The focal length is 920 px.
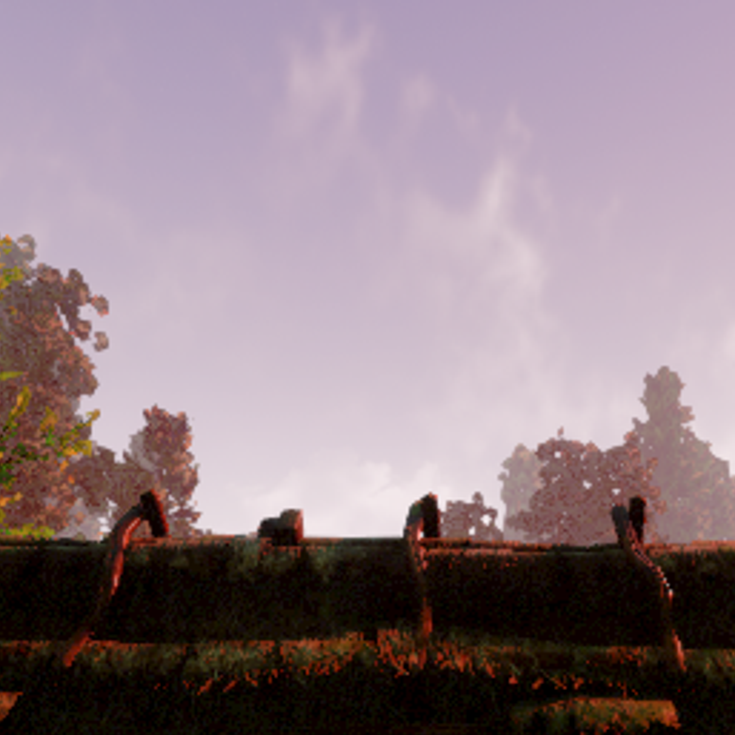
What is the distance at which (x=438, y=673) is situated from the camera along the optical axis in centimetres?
567

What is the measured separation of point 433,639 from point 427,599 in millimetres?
481

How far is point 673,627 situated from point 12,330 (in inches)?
3143

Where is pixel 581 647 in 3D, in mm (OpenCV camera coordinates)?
(1431, 1891, 5743)

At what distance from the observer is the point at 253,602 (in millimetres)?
6714

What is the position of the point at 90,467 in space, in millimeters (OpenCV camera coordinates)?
(-20938, 8589, 73427)

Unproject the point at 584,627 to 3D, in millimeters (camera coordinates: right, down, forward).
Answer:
(1550, 1879, 6161)

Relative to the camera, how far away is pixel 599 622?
20.4 feet

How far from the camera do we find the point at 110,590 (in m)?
6.63

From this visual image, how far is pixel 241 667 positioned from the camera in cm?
583

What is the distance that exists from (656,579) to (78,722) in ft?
13.1

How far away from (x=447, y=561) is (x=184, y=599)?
1.98m

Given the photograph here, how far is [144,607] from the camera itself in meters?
6.75

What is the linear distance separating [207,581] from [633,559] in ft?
10.7

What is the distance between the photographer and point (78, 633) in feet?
20.4

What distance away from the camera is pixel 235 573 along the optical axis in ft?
22.6

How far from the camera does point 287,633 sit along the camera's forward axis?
6.33 m
